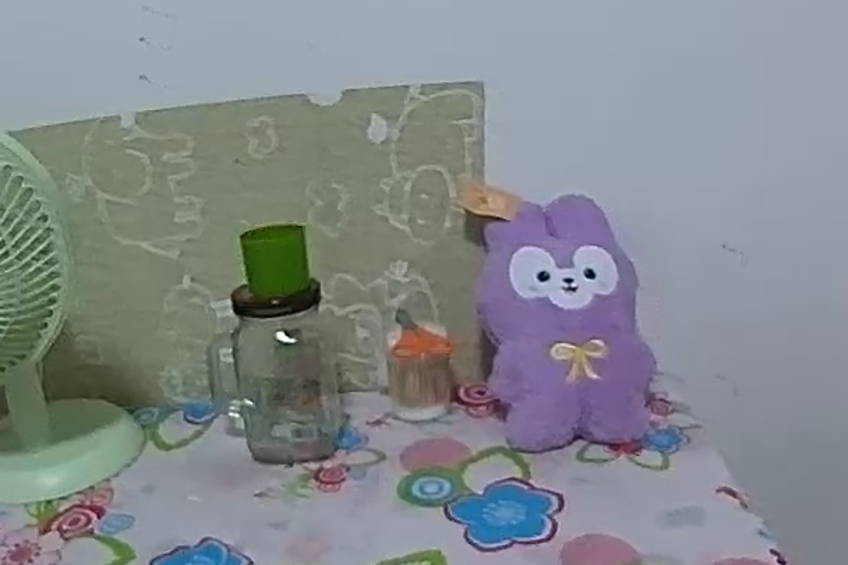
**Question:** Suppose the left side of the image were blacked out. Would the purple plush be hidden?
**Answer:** no

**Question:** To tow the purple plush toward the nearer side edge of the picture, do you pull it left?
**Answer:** no

